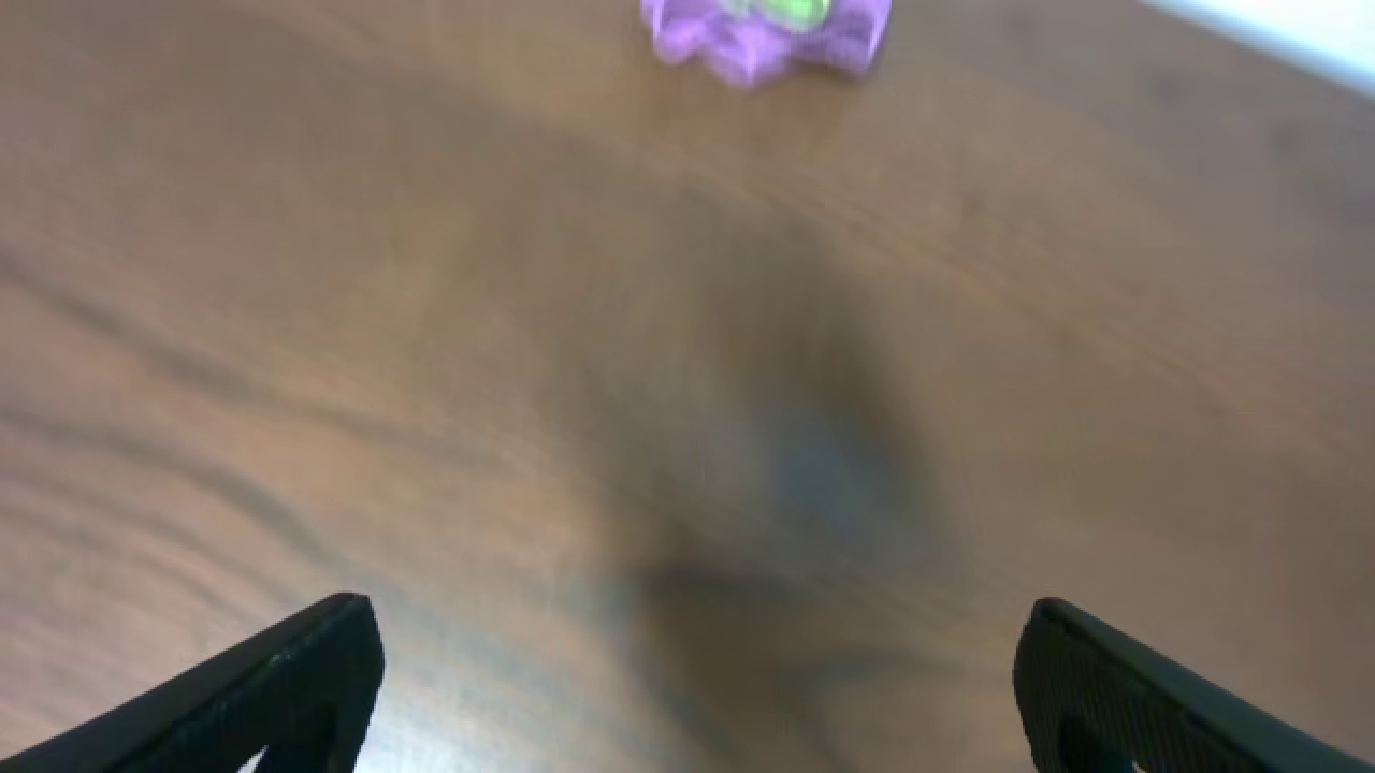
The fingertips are 21.2 centimetres off the tabletop.
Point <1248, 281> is 0.0 centimetres above the tabletop.
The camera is 31.2 centimetres above the tabletop.
